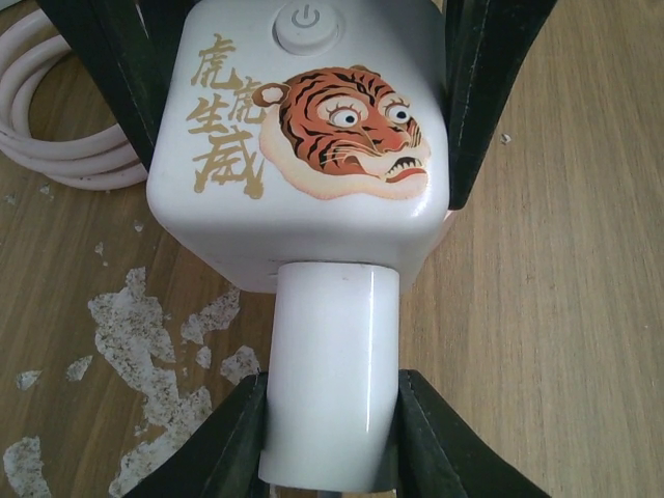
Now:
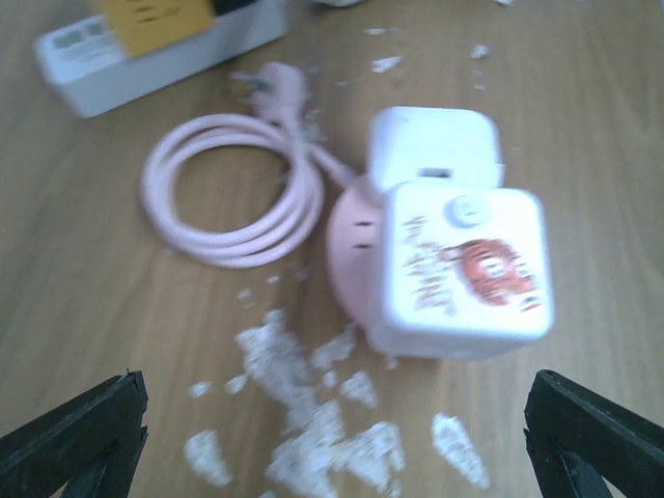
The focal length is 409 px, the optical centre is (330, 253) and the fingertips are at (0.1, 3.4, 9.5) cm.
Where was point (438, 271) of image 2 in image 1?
[244, 124]
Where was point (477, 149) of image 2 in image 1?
out of view
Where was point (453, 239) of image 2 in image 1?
[281, 72]
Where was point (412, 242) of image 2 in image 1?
[208, 80]
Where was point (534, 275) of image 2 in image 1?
[419, 121]
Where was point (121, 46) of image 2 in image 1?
out of view
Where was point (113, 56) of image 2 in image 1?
out of view
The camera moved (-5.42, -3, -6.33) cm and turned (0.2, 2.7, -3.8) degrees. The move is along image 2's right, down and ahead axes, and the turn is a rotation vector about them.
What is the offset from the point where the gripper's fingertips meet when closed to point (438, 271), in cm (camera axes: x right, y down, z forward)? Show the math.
In image 1: (244, 124)
Lens distortion: small
With the camera's turn undone = (244, 124) rotated by (-0.2, -2.7, 3.8) degrees = (233, 118)
Parallax in x = 233 - 438 = -205 px
Pixels from centre = 233 - 330 = -97 px
Depth = (focal length * move right - pixels from centre * move ahead) / parallax = (409 * (-5.42) - (-97) * (-6.33)) / (-205) = (-2216.78 - 614.01) / (-205) = -2830.79 / (-205) = 13.8 cm
Right of the camera = (x - centre x) * depth / focal length = (438 - 330) * 13.8 / 409 = 3.6 cm
Down from the camera = (y - centre y) * depth / focal length = (271 - 253) * 13.8 / 409 = 0.6 cm
From the fingertips = (right, down, depth) - fingertips = (3.6, 0.6, 13.8) - (0.1, 3.4, 9.5) = (3.5, -2.8, 4.3) cm
Would closing now pinch that exact spot? no
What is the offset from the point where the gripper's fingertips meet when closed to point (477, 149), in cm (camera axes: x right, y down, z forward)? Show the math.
In image 1: out of view, so can't triangulate
Depth ≈ 20.5 cm
Right of the camera = (x - centre x) * depth / focal length = (477 - 330) * 20.5 / 409 = 7.4 cm
Down from the camera = (y - centre y) * depth / focal length = (149 - 253) * 20.5 / 409 = -5.2 cm
From the fingertips = (right, down, depth) - fingertips = (7.4, -5.2, 20.5) - (0.1, 3.4, 9.5) = (7.3, -8.6, 11.0) cm
Would closing now pinch that exact spot? no
